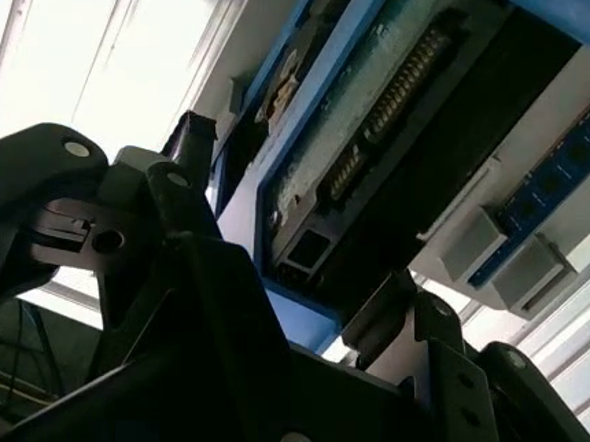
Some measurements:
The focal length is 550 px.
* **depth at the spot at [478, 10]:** 9 cm
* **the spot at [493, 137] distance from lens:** 10 cm
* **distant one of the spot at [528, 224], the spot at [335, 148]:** the spot at [528, 224]
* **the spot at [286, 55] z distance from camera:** 19 cm
